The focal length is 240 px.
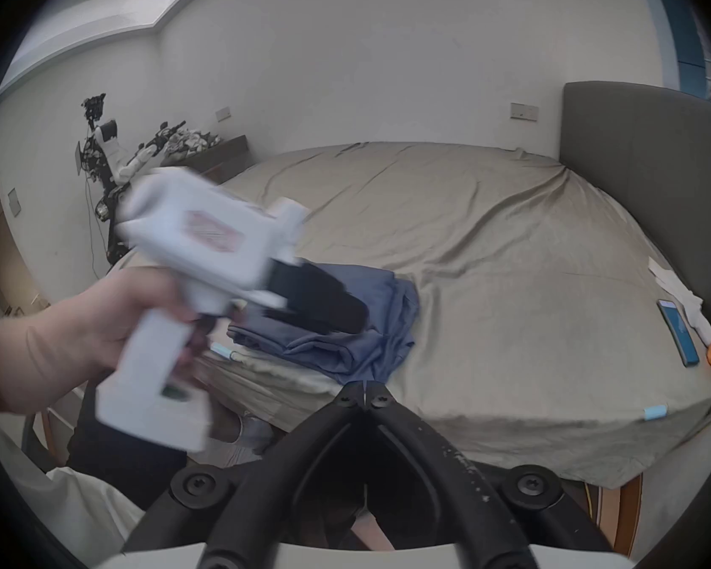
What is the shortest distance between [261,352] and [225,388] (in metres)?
0.26

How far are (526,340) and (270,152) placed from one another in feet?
6.48

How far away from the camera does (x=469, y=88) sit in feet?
3.10

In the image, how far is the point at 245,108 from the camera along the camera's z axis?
4.612 feet

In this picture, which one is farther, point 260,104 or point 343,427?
point 260,104

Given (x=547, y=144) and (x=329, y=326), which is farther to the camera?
(x=547, y=144)

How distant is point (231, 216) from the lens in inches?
5.73

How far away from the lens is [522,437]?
7.97 inches

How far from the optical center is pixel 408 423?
71mm

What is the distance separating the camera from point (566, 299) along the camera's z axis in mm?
292

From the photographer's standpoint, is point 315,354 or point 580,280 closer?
point 315,354

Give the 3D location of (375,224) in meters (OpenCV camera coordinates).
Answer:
(0.045, -0.139, 0.541)

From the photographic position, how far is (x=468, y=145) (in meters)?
1.16

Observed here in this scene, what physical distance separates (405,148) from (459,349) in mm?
1215

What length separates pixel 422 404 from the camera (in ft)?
0.77

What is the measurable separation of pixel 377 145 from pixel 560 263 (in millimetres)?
1240

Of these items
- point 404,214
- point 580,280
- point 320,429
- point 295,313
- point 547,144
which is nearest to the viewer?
point 320,429

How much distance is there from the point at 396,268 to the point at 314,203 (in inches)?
15.96

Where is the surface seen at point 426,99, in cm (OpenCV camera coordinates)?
(39.8, -107.1, 108.1)

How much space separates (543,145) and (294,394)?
1.69m

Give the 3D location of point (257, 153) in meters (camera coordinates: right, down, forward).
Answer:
(-0.804, -1.050, 1.665)

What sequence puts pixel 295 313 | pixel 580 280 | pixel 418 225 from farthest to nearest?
pixel 418 225 > pixel 580 280 > pixel 295 313

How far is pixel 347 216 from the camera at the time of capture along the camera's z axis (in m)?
0.60
